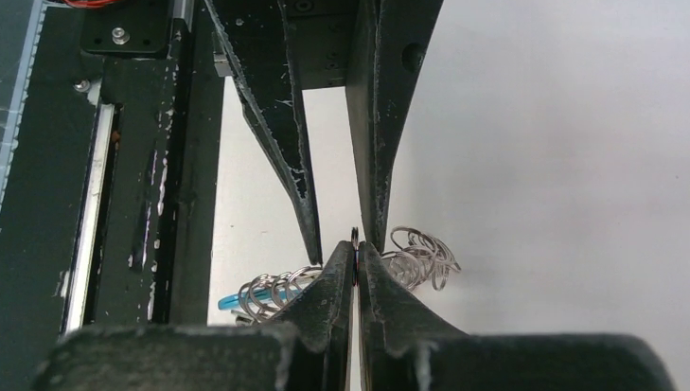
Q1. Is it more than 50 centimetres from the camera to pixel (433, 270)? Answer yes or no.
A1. No

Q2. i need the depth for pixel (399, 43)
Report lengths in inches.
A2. 4.9 inches

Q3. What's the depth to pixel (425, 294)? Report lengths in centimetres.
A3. 31.8 centimetres

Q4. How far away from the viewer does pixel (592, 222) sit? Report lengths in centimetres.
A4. 34.0 centimetres

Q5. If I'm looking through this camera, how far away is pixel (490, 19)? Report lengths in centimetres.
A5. 39.4 centimetres

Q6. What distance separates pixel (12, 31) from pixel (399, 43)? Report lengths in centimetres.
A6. 39.5 centimetres

